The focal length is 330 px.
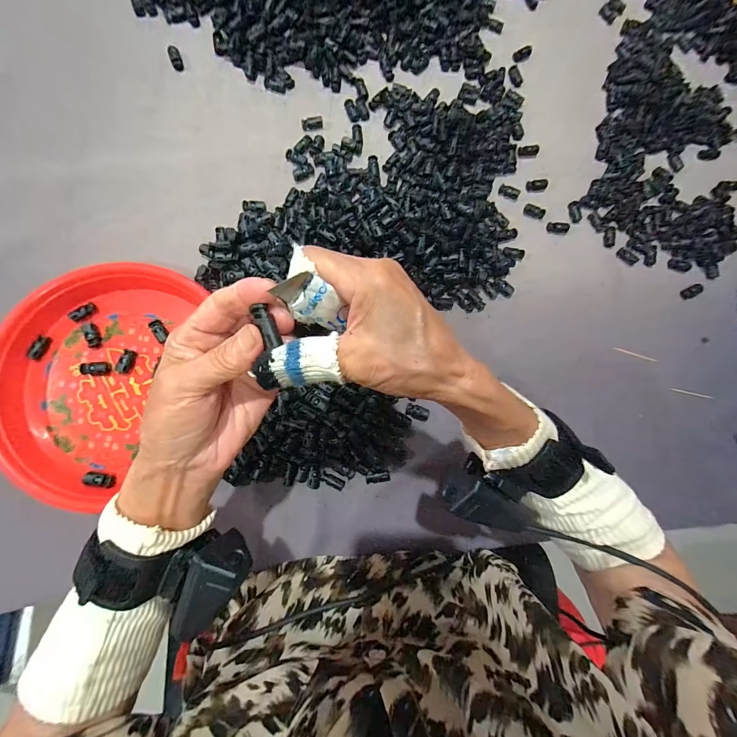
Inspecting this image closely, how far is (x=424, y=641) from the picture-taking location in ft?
0.870

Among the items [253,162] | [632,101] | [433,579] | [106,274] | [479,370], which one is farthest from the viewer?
[632,101]

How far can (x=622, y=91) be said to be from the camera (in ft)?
1.556

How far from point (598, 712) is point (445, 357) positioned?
0.207 meters

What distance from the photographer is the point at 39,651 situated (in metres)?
0.204

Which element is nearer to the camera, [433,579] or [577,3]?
[433,579]

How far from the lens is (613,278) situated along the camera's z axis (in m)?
0.447

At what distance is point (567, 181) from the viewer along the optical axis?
450mm

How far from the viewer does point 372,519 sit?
373mm

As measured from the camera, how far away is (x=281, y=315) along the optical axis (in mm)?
176

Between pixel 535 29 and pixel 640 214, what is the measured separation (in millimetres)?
317

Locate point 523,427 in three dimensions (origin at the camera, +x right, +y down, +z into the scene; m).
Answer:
(0.093, 0.035, 0.197)

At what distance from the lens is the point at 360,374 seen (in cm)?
16.4

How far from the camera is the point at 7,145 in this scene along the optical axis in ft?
1.319

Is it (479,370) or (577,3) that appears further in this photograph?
(577,3)

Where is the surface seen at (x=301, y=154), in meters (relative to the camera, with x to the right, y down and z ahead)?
(-0.086, -0.274, 0.420)

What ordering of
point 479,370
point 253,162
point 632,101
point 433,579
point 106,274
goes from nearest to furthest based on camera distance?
point 479,370 < point 433,579 < point 106,274 < point 253,162 < point 632,101

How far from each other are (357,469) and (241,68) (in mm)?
541

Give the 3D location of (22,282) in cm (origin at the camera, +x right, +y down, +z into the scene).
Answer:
(-41.9, -10.4, 39.6)

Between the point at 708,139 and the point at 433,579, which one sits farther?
the point at 708,139

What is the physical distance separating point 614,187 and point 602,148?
6.4 cm

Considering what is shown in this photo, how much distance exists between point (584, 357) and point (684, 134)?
37.4cm

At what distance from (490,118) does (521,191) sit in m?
0.107
